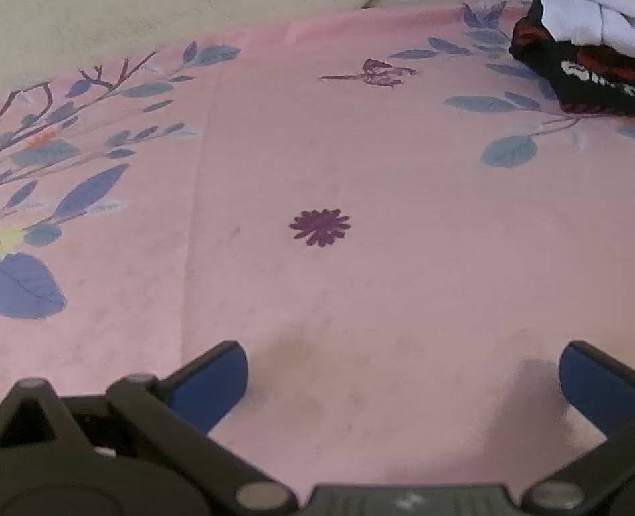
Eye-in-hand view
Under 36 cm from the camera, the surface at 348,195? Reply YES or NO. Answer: YES.
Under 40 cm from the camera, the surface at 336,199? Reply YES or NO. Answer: YES.
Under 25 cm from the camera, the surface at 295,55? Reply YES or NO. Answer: NO.
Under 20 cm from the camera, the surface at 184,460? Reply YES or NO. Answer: YES.
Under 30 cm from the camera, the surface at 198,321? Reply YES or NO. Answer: YES.
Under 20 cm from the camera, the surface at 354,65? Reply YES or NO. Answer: NO.
